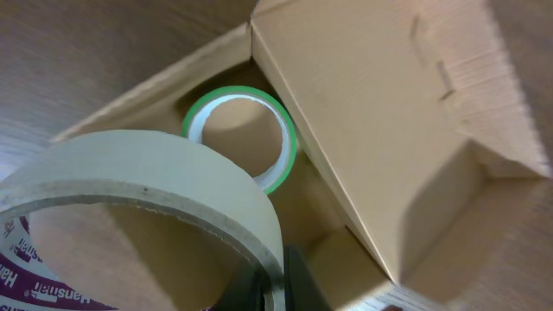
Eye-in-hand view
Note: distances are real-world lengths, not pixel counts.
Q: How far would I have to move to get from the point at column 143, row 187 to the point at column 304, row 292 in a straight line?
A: Approx. 4.3 centimeters
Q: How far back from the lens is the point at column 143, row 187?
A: Approx. 6.5 centimeters
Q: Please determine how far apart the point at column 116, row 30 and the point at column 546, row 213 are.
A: Approx. 46.6 centimeters
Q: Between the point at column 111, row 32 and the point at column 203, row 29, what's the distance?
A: Approx. 8.2 centimeters
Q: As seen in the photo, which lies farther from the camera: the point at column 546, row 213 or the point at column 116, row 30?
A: The point at column 546, row 213
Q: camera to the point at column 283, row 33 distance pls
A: Approx. 17.0 centimeters
